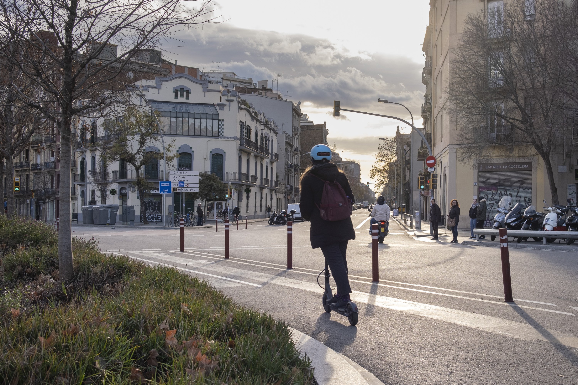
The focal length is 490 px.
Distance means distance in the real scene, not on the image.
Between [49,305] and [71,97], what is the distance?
3.11m

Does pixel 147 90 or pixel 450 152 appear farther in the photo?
pixel 147 90

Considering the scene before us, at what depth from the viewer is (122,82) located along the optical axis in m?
7.00

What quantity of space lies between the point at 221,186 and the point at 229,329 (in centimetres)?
4209

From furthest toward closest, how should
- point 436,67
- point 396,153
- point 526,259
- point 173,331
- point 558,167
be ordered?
point 396,153 → point 436,67 → point 558,167 → point 526,259 → point 173,331

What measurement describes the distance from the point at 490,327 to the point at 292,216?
36470 millimetres

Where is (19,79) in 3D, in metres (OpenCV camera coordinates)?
(-5.61, -2.35, 10.11)

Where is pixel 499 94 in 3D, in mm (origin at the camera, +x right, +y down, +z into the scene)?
(10616, -4942, 24469)

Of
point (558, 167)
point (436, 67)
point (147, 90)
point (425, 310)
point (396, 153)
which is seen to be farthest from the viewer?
point (396, 153)

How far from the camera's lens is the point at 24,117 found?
11.8 metres

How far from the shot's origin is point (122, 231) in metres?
27.1

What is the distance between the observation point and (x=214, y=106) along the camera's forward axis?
167ft

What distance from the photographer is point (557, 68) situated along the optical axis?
2009 cm

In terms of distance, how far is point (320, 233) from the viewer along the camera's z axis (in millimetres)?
5090

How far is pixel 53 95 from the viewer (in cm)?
660

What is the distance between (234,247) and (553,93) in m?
15.2

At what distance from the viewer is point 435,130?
38.5m

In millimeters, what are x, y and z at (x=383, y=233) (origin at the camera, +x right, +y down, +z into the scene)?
(3538, 1527, 18125)

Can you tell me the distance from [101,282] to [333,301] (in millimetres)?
3026

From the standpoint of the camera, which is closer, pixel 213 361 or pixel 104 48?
pixel 213 361

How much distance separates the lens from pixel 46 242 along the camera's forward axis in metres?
9.27

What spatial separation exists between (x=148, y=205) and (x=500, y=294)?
4391cm
